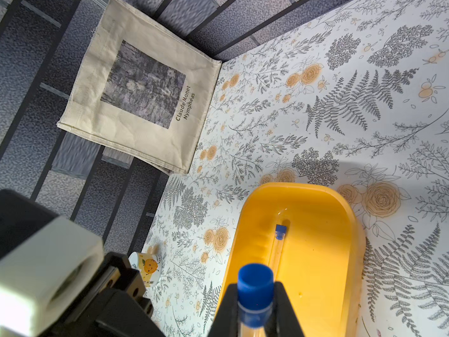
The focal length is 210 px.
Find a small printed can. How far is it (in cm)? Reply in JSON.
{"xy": [146, 262], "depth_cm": 51.7}
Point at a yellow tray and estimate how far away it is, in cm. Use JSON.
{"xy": [324, 246], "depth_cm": 27.5}
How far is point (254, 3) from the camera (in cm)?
49.1
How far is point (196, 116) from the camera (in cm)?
62.7
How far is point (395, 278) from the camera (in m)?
0.219
